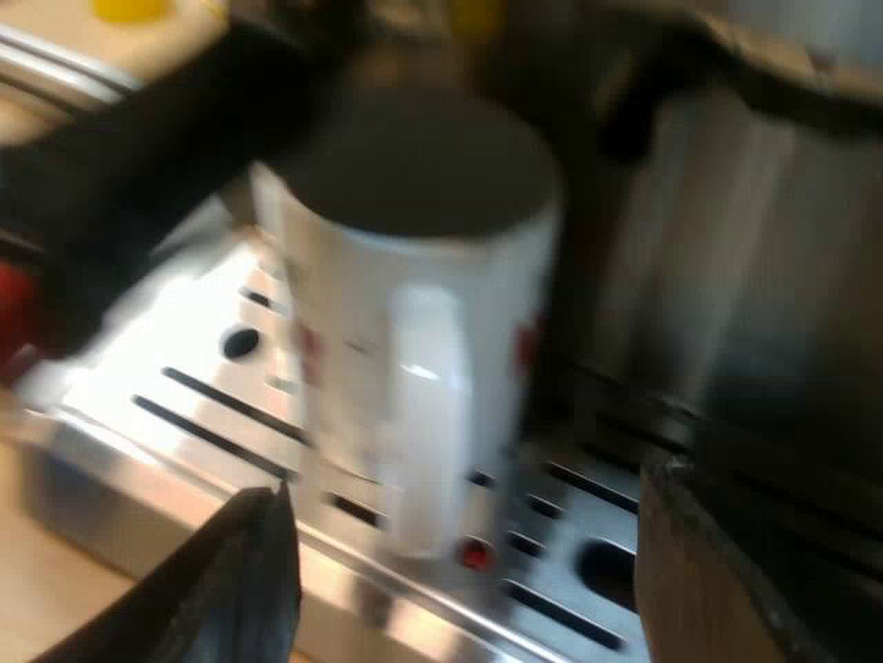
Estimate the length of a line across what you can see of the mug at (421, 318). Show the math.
Real size ≈ 7.5 cm
Endpoints: (296, 347), (544, 291)
Size in the image = √((544 − 296)² + (347 − 291)²) = 254 px
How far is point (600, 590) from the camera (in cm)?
25.8
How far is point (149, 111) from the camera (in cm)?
15.1
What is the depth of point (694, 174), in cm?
25.3
